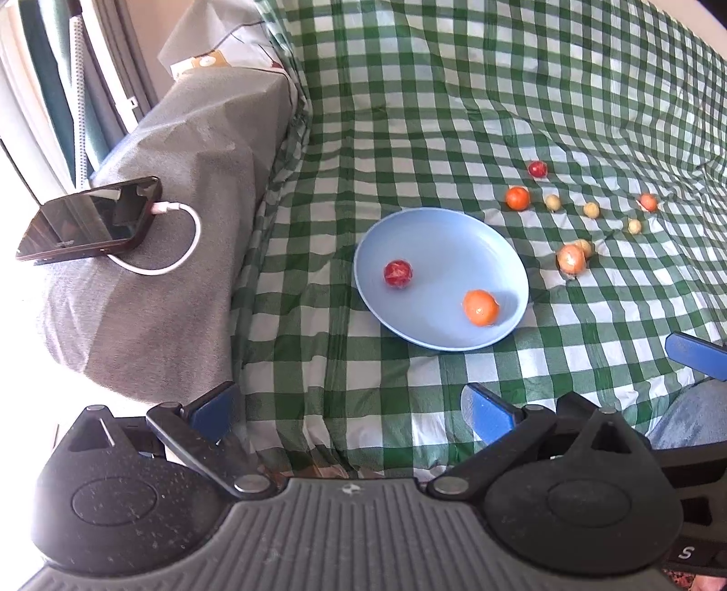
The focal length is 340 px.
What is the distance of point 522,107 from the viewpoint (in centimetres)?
53.6

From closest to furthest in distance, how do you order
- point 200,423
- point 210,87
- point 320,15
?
point 200,423, point 210,87, point 320,15

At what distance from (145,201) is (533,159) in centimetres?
60.3

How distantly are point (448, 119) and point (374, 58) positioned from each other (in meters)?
0.183

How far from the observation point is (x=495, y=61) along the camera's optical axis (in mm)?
501

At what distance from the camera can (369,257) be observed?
378mm

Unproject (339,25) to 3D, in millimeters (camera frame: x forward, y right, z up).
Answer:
(474, -26, 515)

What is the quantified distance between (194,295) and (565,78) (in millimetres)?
785

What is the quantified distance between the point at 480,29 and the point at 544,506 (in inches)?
28.73

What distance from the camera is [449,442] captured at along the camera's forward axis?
283 mm

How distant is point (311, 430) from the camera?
287mm

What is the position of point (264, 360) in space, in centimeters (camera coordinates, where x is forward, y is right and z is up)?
(31.9, -8.7, -5.6)

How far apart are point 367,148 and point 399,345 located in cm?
35.2

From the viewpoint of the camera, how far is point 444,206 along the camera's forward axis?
45.6 cm

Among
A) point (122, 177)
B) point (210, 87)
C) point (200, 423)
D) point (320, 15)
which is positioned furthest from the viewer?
point (320, 15)

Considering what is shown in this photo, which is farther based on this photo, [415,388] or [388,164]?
[388,164]

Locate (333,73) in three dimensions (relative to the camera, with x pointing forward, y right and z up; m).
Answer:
(0.531, -0.039, 0.431)

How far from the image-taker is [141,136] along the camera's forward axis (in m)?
0.290

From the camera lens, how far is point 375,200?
0.456 metres

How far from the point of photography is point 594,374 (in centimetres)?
30.4

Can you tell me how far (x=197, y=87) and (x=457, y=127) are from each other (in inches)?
17.49

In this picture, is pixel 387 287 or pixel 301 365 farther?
pixel 387 287

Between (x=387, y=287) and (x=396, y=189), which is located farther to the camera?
(x=396, y=189)
